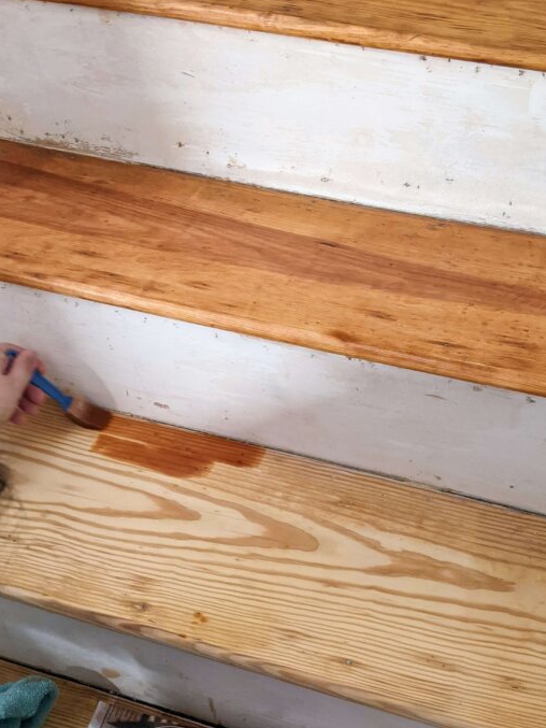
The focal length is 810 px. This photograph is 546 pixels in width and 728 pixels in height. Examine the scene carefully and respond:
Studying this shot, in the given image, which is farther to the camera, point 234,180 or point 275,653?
point 234,180

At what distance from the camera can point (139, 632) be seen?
79 centimetres

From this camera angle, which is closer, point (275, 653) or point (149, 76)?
point (275, 653)

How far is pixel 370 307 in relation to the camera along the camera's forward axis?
799mm

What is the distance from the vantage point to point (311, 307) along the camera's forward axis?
80 cm

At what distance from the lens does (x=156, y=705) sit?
1.00m

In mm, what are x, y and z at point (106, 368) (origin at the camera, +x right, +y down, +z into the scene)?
(-188, 5, 930)

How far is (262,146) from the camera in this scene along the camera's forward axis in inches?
37.4

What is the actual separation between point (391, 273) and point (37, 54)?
19.6 inches

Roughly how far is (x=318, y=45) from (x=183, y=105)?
0.18 meters

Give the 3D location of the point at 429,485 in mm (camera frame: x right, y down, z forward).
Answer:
(171, 133, 881)

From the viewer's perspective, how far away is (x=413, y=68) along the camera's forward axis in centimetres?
84

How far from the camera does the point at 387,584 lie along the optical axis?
0.80 m

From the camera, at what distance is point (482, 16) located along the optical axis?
0.87 meters

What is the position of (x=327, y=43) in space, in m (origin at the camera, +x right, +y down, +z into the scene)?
(0.06, -0.34, 0.85)

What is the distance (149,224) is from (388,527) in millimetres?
424

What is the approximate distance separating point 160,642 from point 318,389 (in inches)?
11.5

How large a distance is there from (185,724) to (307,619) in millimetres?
304

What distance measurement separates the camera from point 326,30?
2.76 feet

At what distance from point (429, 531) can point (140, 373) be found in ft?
1.18
